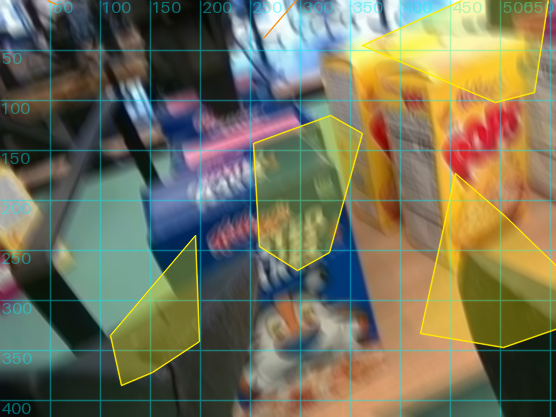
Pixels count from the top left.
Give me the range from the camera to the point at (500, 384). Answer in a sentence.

That's 0.083 m.

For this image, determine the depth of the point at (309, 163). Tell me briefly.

Somewhere near 0.166 m.

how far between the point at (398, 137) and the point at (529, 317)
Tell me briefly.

Roughly 0.181 m.

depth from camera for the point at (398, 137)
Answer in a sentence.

I'd estimate 0.241 m.

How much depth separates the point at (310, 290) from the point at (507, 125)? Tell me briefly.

Roughly 0.047 m.

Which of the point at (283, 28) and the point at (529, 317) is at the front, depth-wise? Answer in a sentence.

The nearer one is the point at (529, 317).

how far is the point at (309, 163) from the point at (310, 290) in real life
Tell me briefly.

roughly 0.054 m

